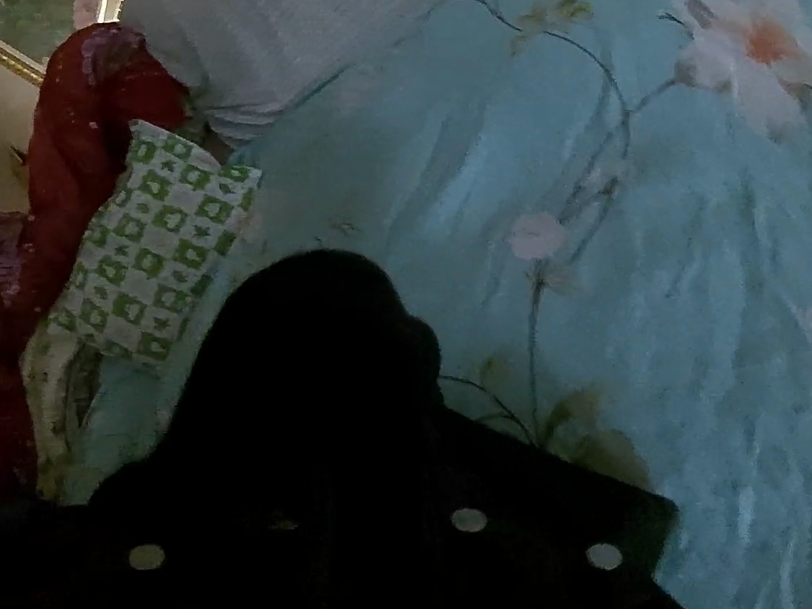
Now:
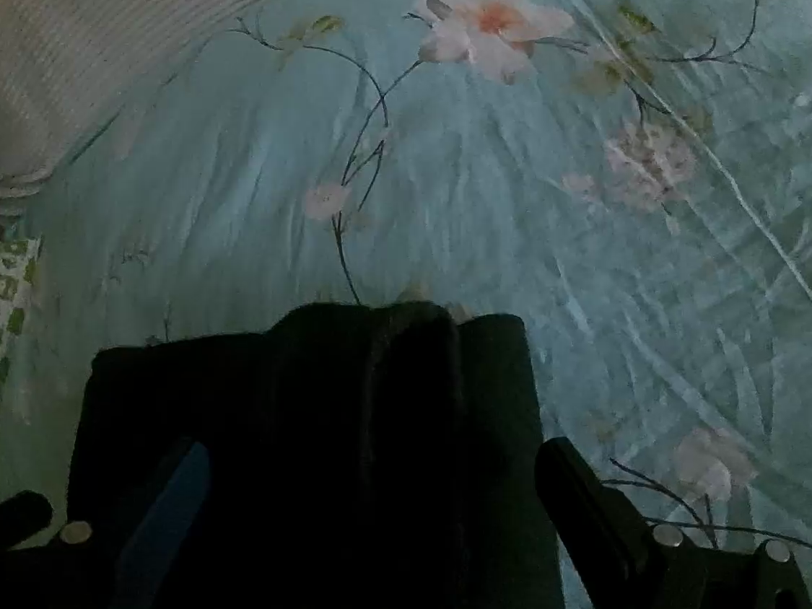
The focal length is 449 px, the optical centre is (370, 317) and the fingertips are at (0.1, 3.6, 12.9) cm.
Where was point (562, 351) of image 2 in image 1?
[707, 546]
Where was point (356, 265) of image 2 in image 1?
[544, 335]
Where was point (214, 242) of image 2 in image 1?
[417, 243]
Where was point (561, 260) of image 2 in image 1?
[762, 432]
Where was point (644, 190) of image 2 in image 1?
out of view
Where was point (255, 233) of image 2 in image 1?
[457, 248]
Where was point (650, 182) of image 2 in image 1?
out of view
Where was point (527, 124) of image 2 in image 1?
[787, 211]
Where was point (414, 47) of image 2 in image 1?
[669, 60]
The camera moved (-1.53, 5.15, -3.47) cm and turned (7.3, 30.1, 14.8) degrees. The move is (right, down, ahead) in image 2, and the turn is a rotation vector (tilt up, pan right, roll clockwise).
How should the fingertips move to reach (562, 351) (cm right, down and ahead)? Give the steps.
In image 1: (707, 546)
Lens distortion: too large to triangulate
Estimated depth ≈ 16.7 cm
Right of the camera ≈ 7.6 cm
Down from the camera ≈ 1.3 cm
Offset = (right, down, depth) - fingertips = (7.6, 1.3, 16.7) - (0.1, 3.6, 12.9) = (7.5, -2.3, 3.8) cm
Between the fingers? no
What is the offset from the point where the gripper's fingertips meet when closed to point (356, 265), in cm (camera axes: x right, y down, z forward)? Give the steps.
In image 1: (544, 335)
Lens distortion: small
With the camera's turn undone = (544, 335) rotated by (-7.3, -30.1, -14.8) degrees = (308, 378)
Shift in y = 378 - 265 = 113 px
Pixels from centre = 378 - 317 = 61 px
Depth = (focal length × move down - pixels from centre × move ahead) / shift = (449 × 5.15 - 61 × (-3.47)) / 113 = (2312.35 - (-211.67)) / 113 = 2524.02 / 113 = 22.3 cm
Right of the camera = (x - centre x) × depth / focal length = (356 - 370) × 22.3 / 449 = -0.7 cm
Down from the camera = (y - centre y) × depth / focal length = (265 - 317) × 22.3 / 449 = -2.6 cm
Offset = (right, down, depth) - fingertips = (-0.7, -2.6, 22.3) - (0.1, 3.6, 12.9) = (-0.8, -6.2, 9.4) cm
Between the fingers? no
